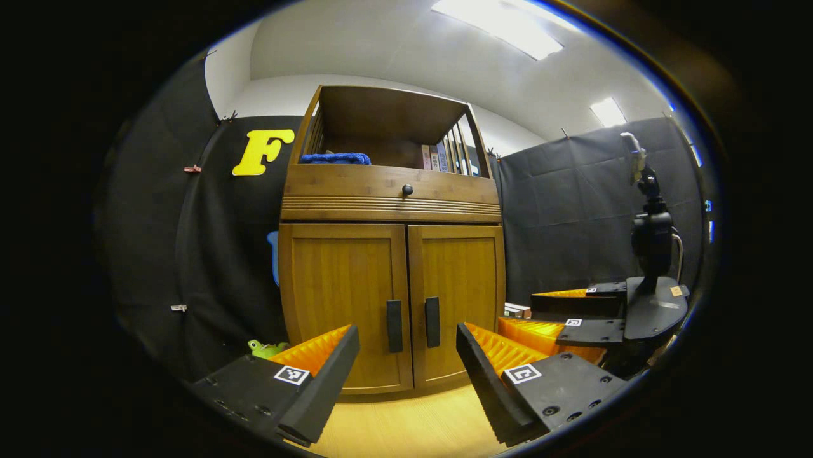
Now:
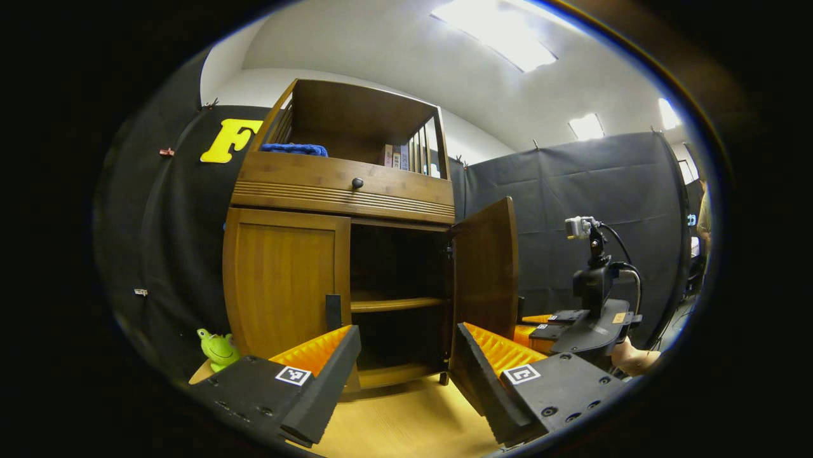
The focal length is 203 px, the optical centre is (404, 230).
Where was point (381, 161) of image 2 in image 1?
[420, 163]
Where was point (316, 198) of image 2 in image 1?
[368, 207]
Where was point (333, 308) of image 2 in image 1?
[393, 313]
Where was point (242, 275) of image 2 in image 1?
[299, 288]
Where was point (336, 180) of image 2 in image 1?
[385, 188]
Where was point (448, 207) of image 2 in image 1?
[494, 206]
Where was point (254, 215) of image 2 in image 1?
[306, 229]
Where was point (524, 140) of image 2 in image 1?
[551, 128]
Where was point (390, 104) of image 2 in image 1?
[420, 104]
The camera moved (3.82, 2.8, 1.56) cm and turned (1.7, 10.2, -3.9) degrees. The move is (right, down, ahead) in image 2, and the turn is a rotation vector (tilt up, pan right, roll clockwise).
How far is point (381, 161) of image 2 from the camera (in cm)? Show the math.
In image 1: (420, 163)
Lens distortion: too large to triangulate
Depth ≈ 86.4 cm
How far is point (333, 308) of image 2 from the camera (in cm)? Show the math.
In image 1: (393, 313)
Lens distortion: too large to triangulate
Depth ≈ 36.1 cm
